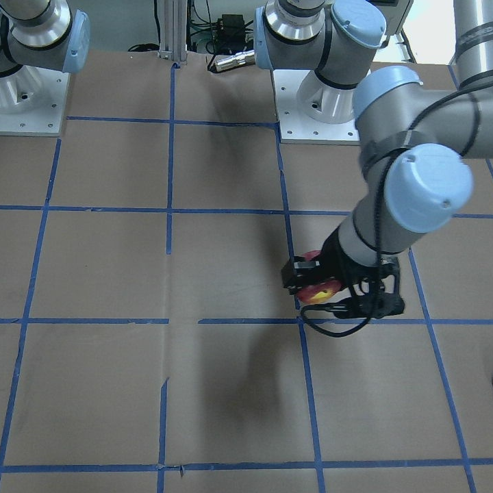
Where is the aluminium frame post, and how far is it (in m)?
(172, 13), 1.086 m
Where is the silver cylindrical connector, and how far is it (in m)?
(239, 59), 1.179 m
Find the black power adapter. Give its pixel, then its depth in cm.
(230, 27), 223.3 cm
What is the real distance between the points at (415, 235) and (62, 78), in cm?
86.2
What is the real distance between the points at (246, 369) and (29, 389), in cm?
36.1
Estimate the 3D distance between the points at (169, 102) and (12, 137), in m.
0.359
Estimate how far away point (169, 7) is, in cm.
107.4
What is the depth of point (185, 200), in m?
0.984
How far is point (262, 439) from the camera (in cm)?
76.5
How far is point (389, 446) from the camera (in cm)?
76.5
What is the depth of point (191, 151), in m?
1.048
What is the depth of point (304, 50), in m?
0.956
